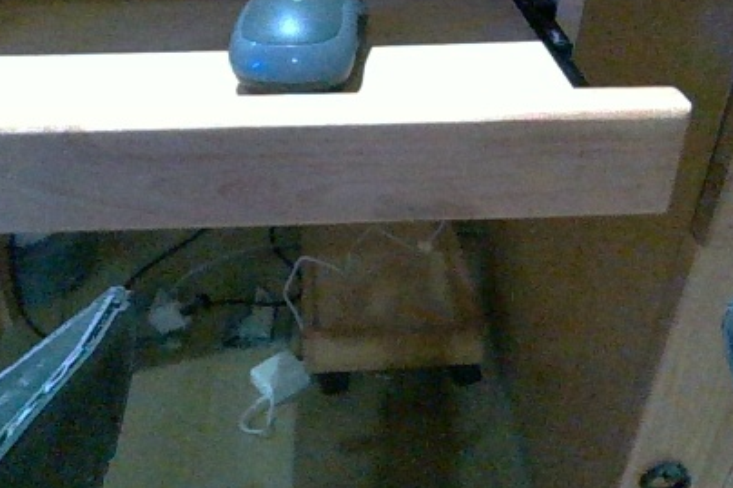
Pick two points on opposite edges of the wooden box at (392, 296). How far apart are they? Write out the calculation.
Physical size: about 25.2 cm
Edges: (297, 302), (482, 291)
Apparent size = sqrt((482 - 297)^2 + (302 - 291)^2) = 185 px
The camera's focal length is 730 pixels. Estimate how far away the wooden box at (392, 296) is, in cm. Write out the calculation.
Depth = focal length * physical size / apparent size = 730 * 25.2 / 185 = 99.4 cm
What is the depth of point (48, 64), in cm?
32.6
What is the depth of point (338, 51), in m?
0.294
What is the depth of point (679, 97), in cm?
26.3
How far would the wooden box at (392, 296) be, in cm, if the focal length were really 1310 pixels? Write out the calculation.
Depth = focal length * physical size / apparent size = 1310 * 25.2 / 185 = 178.4 cm
